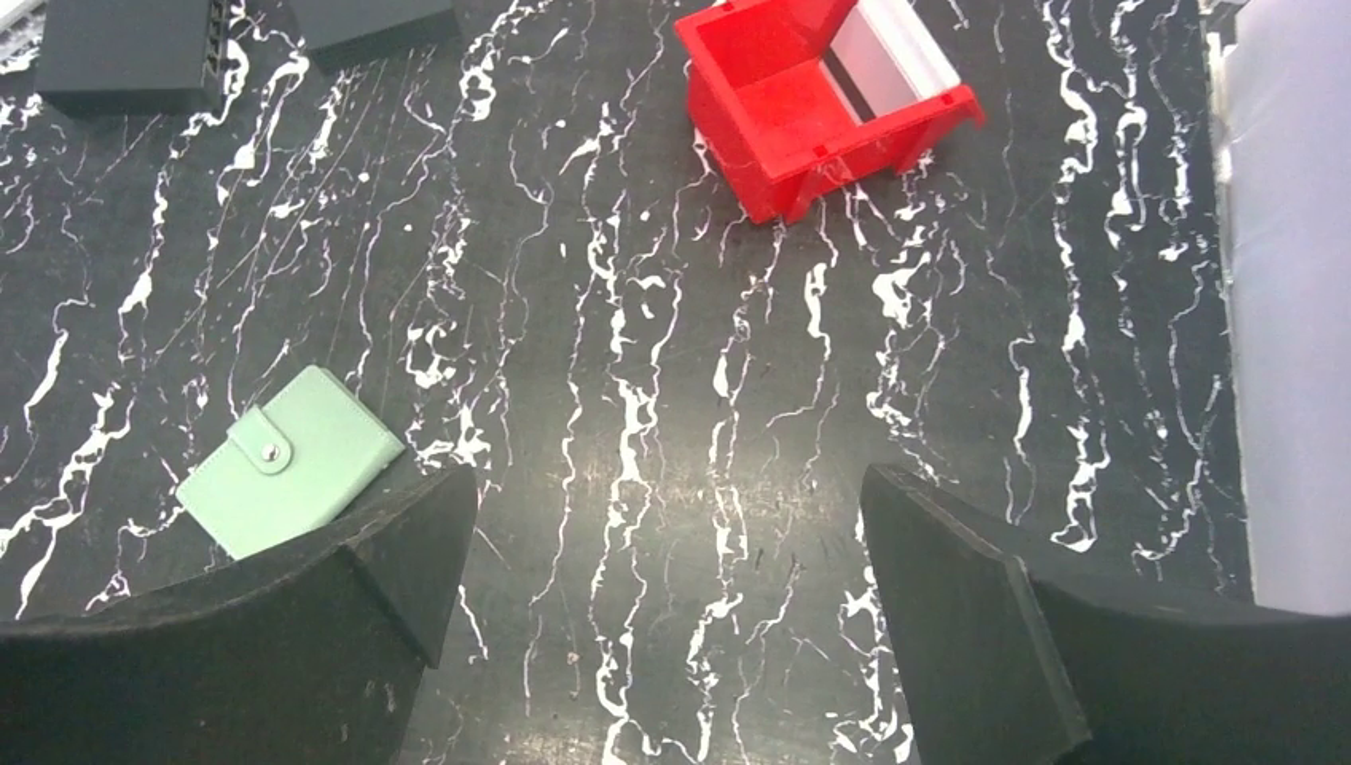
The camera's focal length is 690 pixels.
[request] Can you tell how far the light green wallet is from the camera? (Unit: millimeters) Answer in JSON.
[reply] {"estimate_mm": 393}
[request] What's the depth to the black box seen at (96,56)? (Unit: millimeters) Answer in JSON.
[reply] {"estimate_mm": 443}
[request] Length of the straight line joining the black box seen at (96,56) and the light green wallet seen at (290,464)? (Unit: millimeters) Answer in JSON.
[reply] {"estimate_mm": 306}
